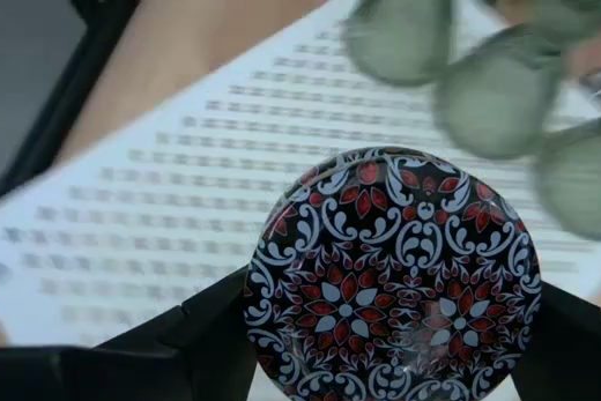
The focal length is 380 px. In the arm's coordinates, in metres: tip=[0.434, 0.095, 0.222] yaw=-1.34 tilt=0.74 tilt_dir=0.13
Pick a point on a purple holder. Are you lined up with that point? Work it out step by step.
Purple holder: pixel (391, 281)
Going straight down, the gripper lands at: (376, 277)
Offset right in the image ~ -0.003 m
Offset up in the image ~ -0.008 m
Image right, in the arm's axes = (cos(yaw), sin(yaw)) = (cos(-1.34), sin(-1.34)) = (0.229, -0.973)
Image up, in the arm's axes = (-sin(yaw), cos(yaw)) = (0.973, 0.229)
Move = offset right * image right + offset up * image up = -0.003 * (0.229, -0.973) + (-0.008) * (0.973, 0.229) = (-0.008, 0.001) m
New position = tip + move = (0.434, 0.095) + (-0.008, 0.001) = (0.426, 0.096) m
Length of the move = sqrt((-0.008)**2 + 0.001**2) = 0.008 m
Lined up (within 0.02 m)? 0.008 < 0.02, so yes
